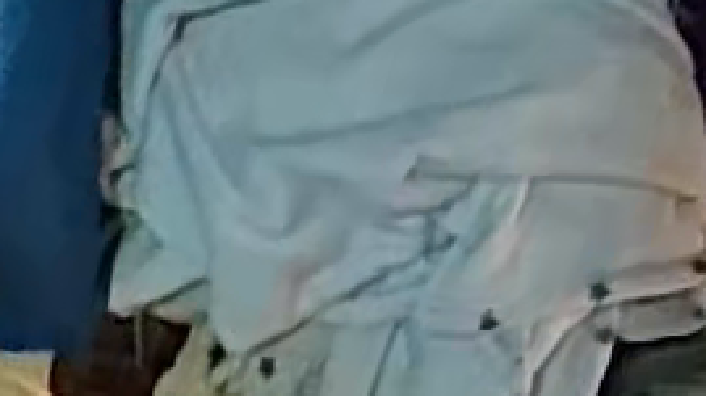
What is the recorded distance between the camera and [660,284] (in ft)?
1.704

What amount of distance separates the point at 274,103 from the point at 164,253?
2.36 inches

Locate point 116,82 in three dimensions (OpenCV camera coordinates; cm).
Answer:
(-7.2, -3.5, 53.9)

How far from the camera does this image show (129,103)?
1.764ft

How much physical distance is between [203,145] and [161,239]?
1.35 inches

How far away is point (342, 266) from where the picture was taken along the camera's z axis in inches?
20.44

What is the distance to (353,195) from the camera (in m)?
0.500

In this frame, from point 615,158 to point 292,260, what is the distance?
3.89 inches

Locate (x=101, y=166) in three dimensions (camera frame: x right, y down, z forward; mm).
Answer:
(-76, -9, 530)

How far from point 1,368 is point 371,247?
0.118 m

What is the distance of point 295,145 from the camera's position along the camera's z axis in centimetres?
50.6

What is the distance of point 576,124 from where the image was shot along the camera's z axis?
19.70 inches

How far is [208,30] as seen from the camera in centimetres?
51.9

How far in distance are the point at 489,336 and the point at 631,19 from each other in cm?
10.7

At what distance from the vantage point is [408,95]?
1.650ft

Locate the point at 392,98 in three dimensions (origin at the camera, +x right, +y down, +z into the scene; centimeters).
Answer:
(1.1, -2.9, 50.3)

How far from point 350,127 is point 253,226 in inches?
1.61

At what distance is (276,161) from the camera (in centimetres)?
50.6
